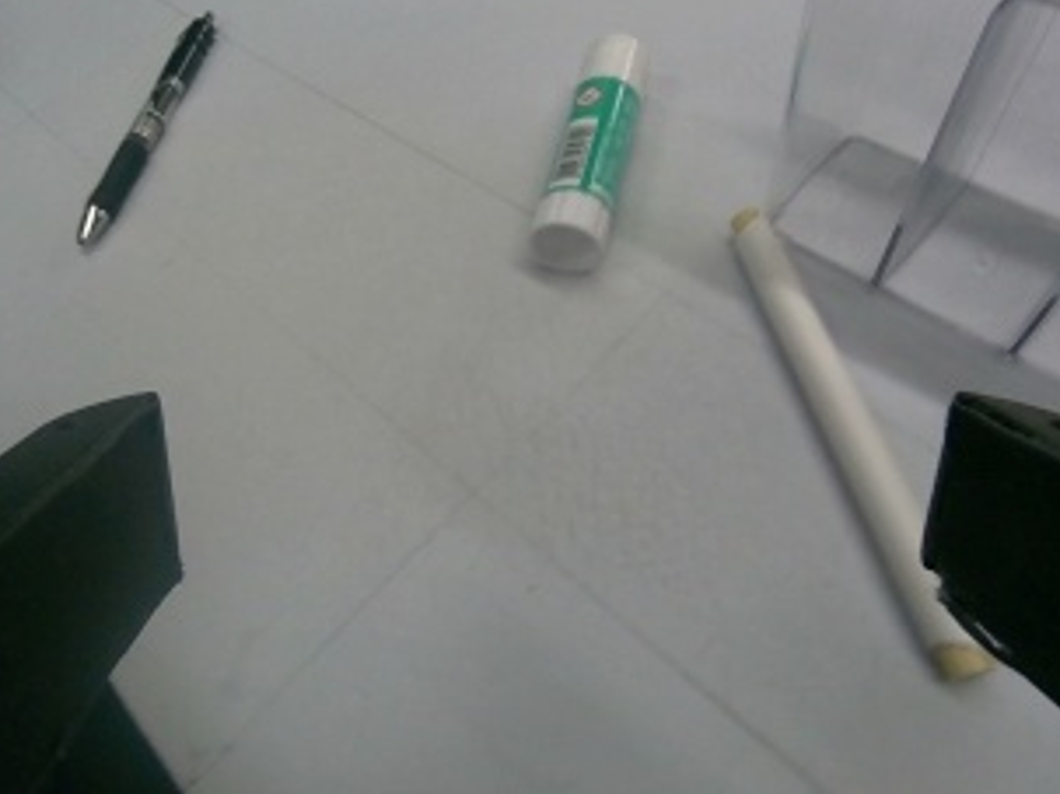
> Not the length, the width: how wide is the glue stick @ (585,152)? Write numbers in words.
Twenty-four millimetres
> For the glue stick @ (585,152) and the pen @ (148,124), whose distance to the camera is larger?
The pen
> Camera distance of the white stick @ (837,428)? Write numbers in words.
Two hundred eight millimetres
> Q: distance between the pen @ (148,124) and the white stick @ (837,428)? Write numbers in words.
Three hundred one millimetres
